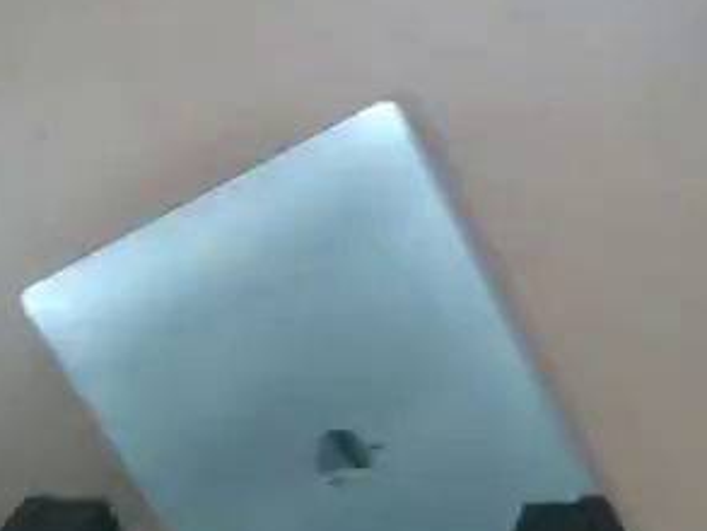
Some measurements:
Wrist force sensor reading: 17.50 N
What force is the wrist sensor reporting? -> The wrist sensor is reporting 17.50 N.
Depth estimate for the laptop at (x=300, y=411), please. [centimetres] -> 49.2 centimeters.
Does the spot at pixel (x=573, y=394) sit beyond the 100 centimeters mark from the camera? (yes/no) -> No.
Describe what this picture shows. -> A blurry view from above shows a closed silver laptop with a dark logo lying at an angle on a plain beige-brown surface, with two dark gripper tips at the bottom edge.
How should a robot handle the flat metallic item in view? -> Grip it gently by its edges and keep it level to avoid scratching, bending or dropping it.
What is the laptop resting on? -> The laptop is resting on a plain beige-brown surface.
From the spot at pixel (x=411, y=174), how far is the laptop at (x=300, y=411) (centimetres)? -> 13.7 centimeters.
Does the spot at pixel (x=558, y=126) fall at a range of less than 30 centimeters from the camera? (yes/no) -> No.
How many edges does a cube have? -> Twelve edges
